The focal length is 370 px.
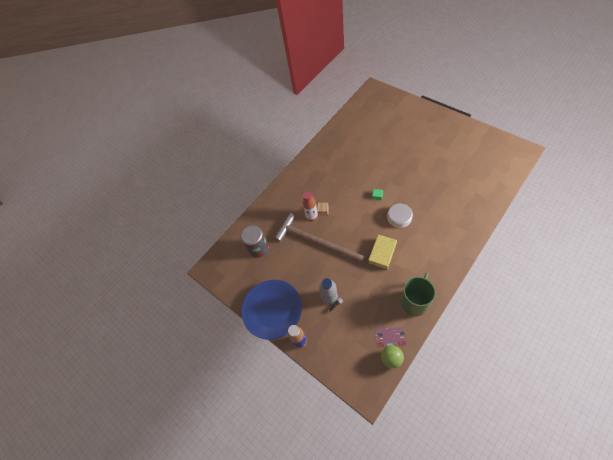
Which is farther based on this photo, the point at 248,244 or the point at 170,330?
the point at 170,330

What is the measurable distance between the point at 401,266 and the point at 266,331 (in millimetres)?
488

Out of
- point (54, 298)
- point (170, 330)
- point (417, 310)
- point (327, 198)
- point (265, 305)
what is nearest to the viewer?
point (417, 310)

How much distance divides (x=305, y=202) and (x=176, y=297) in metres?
1.404

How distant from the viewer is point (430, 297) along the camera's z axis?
114.3cm

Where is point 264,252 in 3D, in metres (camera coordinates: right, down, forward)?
(-0.146, 0.079, 1.306)

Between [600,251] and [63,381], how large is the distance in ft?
10.342

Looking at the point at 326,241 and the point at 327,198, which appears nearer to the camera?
the point at 326,241

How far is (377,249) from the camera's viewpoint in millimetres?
1243

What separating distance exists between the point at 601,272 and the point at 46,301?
3.331 meters

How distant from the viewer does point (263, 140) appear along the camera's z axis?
2.843 metres

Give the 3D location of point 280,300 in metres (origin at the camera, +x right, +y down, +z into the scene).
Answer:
(-0.087, 0.233, 1.230)

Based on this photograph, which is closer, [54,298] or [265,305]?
[265,305]

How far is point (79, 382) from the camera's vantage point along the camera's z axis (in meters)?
2.130

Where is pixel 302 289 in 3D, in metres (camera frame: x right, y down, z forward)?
(-0.014, 0.198, 1.245)

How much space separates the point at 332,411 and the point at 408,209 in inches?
46.48

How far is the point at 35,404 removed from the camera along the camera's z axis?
2099 mm

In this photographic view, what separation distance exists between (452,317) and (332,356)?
117.4 centimetres

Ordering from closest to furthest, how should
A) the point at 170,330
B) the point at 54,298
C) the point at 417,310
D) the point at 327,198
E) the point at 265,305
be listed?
the point at 417,310 → the point at 265,305 → the point at 327,198 → the point at 170,330 → the point at 54,298

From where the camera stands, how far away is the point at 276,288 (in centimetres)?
124.5

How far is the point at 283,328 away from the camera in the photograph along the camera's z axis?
117.7 cm

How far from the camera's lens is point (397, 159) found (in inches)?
57.21

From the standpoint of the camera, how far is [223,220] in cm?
254.0
